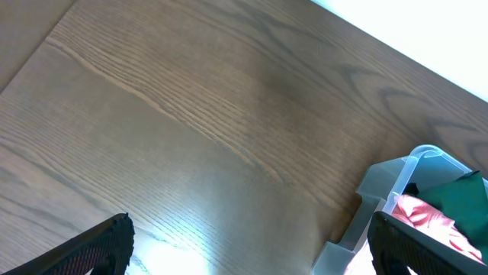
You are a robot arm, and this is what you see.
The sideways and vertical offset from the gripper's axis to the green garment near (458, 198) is 11.3 inches right and 5.7 inches down.
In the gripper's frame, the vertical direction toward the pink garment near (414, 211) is down.
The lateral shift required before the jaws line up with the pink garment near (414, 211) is 9.2 inches right.
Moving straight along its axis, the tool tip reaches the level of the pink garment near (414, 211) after 7.4 inches.
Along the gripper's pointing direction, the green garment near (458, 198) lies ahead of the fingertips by 7.4 inches.
